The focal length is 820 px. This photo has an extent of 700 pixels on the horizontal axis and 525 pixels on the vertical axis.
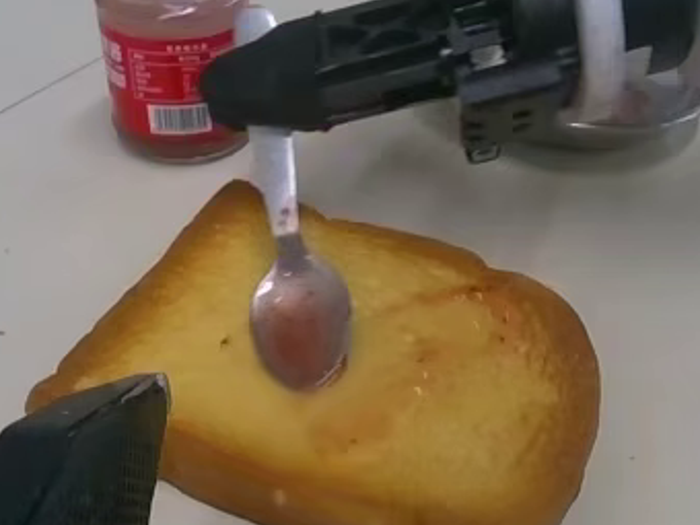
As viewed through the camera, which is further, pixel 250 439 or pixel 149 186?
pixel 149 186

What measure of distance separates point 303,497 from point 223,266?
0.277 ft

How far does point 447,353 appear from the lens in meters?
0.233

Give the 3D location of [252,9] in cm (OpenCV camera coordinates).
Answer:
(-3.0, -7.7, 25.6)

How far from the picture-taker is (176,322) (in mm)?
237

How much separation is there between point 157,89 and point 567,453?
0.197m

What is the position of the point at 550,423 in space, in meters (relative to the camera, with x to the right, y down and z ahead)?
(0.055, 0.044, 0.217)

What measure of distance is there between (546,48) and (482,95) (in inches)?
0.82

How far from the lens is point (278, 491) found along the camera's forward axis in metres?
0.202

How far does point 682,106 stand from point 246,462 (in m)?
0.261

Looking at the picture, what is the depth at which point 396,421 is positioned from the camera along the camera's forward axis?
0.215 metres

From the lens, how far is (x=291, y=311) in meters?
0.222

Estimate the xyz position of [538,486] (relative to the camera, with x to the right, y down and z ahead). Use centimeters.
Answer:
(4.9, 5.8, 20.6)

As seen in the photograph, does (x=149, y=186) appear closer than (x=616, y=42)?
No

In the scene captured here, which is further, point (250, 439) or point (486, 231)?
point (486, 231)

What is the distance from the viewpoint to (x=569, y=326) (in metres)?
0.244

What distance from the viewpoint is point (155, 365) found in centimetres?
22.5

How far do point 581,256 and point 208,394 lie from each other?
16.1cm

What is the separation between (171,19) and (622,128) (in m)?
0.192

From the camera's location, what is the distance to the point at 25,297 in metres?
0.257

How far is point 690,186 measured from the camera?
350 millimetres
